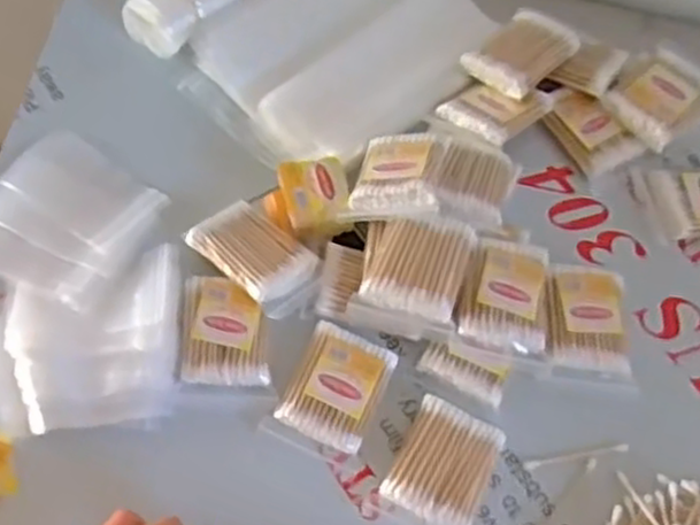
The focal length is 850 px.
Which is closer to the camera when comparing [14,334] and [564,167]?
[14,334]

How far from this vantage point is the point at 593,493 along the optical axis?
549mm

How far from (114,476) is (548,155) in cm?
39.2

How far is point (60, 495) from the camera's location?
1.568 feet

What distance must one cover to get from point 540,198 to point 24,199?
14.40 inches

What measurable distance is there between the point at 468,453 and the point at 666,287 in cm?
20.3

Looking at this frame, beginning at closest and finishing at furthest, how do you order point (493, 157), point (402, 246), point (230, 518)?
point (230, 518), point (402, 246), point (493, 157)

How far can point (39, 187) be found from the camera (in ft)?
1.85

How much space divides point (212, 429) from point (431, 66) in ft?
1.05

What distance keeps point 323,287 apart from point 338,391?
7.2 cm

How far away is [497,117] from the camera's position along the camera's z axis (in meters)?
0.64

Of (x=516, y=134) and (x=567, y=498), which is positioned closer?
(x=567, y=498)

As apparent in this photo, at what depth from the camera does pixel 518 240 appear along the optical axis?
60.2cm

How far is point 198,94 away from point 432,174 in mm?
191

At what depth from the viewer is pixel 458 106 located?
64.2 centimetres

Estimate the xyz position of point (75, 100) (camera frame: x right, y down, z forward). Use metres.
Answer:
(-0.205, -0.120, 0.611)

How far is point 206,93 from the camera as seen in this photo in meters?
0.63

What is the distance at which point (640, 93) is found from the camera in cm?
67.7

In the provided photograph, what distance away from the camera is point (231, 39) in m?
0.63

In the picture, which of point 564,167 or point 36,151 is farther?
point 564,167

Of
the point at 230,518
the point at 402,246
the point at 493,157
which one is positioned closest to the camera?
the point at 230,518

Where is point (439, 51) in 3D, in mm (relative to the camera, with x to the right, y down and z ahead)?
(63, -158, 662)

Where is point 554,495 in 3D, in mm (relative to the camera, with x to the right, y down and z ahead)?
(124, 146, 546)
